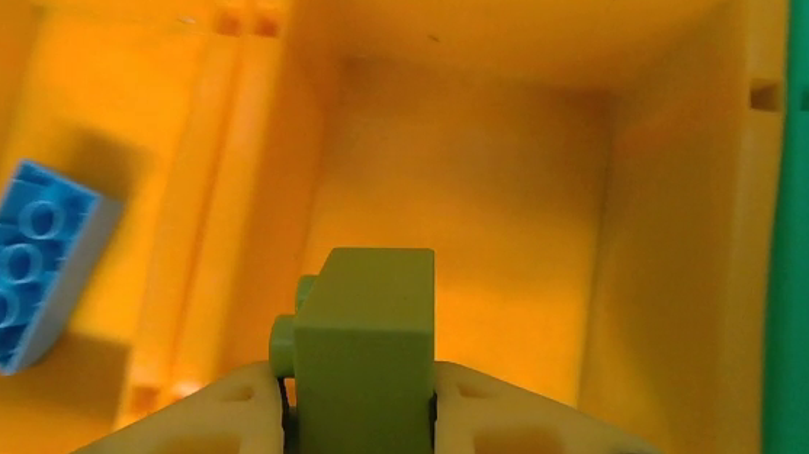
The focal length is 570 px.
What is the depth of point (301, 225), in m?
0.186
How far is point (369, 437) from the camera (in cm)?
8.2
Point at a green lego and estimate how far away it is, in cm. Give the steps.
Pixel: (355, 344)
Edge pixels: (297, 387), (433, 387)
Apparent size = 433 - 297 = 136 px
True size: about 1.9 cm
Distance from the camera = focal length * true size / apparent size = 570 * 1.9 / 136 = 8.0 cm
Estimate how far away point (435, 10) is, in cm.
16.3
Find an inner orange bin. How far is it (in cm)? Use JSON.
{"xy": [539, 105], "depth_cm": 20.0}
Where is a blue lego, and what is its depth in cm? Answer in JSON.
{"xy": [6, 309], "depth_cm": 18.6}
